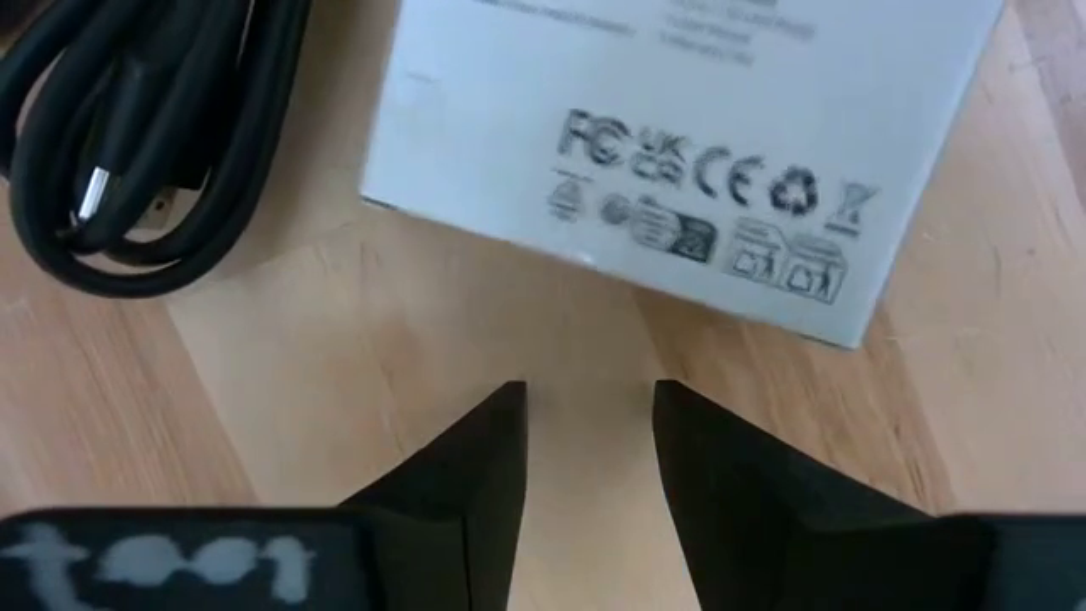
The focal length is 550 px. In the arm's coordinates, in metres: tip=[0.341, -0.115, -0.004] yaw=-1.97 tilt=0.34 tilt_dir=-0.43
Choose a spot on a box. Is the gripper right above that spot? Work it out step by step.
Box: at (688, 143)
Going straight down, the gripper lands at: (596, 404)
Error right in the picture ≈ 0.008 m
Error up in the picture ≈ 0.040 m
Picture right, in the arm's axes = (cos(yaw), sin(yaw)) = (cos(-1.97), sin(-1.97)) = (-0.389, -0.921)
Picture up, in the arm's axes = (-sin(yaw), cos(yaw)) = (0.921, -0.389)
Move = error right × picture right + error up × picture up = 0.008 × (-0.389, -0.921) + 0.040 × (0.921, -0.389) = (0.034, -0.023) m
Goal = tip + move = (0.341, -0.115) + (0.034, -0.023) = (0.375, -0.138) m
Length of the move = √(0.034² + (-0.023)²) = 0.041 m
Lined up (within 0.02 m)? 0.041 ≥ 0.02, so no
